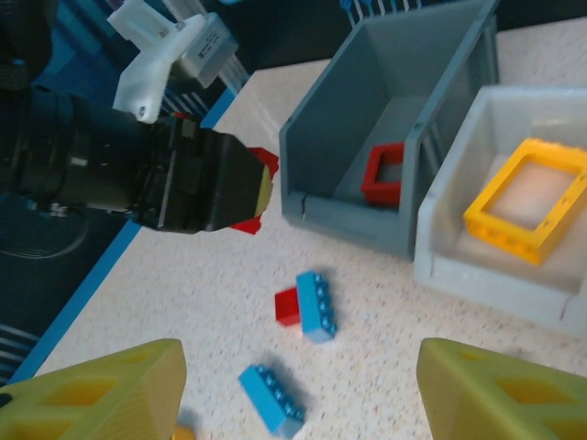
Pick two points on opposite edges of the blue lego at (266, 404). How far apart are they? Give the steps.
Actual span ≈ 2.7 cm
Opposite edges: (257, 412), (283, 391)
Span in the image = √((283 − 257)² + (412 − 391)²) = 33 px
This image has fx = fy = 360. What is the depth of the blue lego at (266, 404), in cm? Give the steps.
Depth = focal length × actual span / span in the image = 360 × 2.7 / 33 = 29.5 cm
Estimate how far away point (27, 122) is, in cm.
15.3
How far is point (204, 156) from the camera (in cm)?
20.5
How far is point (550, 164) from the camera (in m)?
0.314
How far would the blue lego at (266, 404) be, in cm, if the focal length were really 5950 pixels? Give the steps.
Depth = focal length × actual span / span in the image = 5950 × 2.7 / 33 = 486.8 cm
